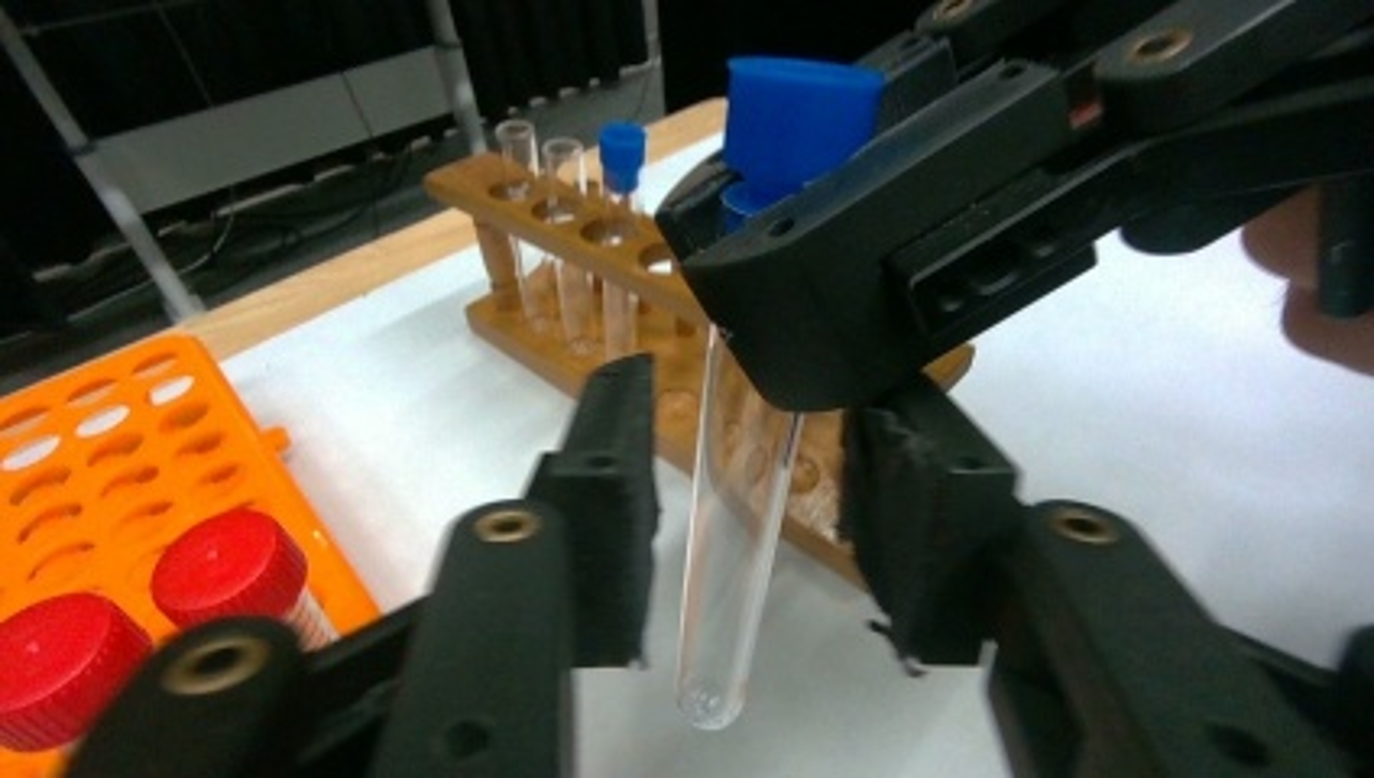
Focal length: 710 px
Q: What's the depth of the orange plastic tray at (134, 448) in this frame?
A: roughly 25.1 cm
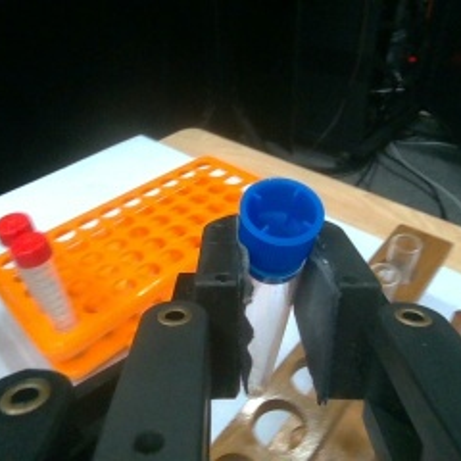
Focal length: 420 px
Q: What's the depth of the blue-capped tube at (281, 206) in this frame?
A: roughly 7.5 cm
